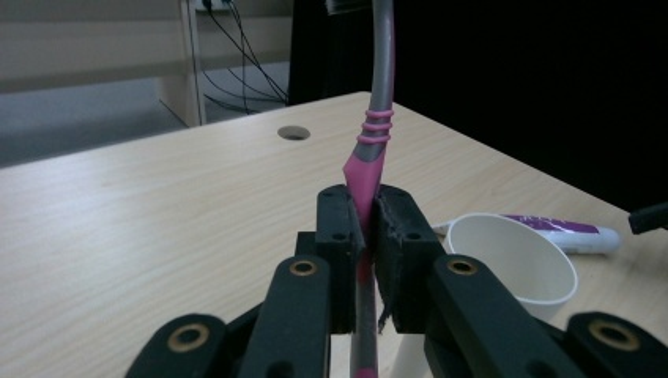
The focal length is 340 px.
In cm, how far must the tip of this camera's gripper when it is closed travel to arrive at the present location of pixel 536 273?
18.3

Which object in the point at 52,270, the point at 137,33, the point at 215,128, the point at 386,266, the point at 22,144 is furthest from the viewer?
the point at 22,144

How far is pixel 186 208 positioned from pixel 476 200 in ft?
1.12

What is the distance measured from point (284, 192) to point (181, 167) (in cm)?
13.0

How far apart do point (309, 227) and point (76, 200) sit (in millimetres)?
234

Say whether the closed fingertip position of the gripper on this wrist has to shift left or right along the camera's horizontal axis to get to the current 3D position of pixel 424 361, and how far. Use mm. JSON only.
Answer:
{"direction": "right", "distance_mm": 39}

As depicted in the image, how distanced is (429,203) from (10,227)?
0.41 meters

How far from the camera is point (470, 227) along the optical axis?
241 mm

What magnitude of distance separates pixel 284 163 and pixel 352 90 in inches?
42.20

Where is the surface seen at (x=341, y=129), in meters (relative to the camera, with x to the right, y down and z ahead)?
(0.011, -0.095, 0.549)

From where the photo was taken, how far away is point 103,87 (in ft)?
6.94

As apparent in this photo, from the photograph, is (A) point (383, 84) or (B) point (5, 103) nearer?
(A) point (383, 84)

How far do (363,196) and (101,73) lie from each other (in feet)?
5.34

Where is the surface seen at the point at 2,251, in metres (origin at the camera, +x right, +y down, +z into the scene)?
(-0.273, 0.051, 0.279)

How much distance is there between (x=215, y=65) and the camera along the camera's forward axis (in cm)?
164.2

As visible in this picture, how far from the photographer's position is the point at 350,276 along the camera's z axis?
0.08 metres

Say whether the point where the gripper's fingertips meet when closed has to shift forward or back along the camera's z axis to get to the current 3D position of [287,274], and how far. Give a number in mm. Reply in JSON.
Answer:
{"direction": "back", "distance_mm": 45}

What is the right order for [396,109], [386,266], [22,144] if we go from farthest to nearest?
[22,144] > [396,109] > [386,266]

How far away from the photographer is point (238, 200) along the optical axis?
372mm

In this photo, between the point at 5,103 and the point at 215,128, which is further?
the point at 5,103

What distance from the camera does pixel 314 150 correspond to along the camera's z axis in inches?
19.06

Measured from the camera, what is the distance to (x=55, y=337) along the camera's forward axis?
228mm

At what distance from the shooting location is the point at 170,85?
181.3 centimetres

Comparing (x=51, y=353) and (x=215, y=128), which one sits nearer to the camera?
(x=51, y=353)

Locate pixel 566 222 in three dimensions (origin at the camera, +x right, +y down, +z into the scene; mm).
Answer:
(245, 35, 358)

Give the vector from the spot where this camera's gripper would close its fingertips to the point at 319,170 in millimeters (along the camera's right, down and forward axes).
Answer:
(-29, -31, 328)

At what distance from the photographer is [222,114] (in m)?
1.89
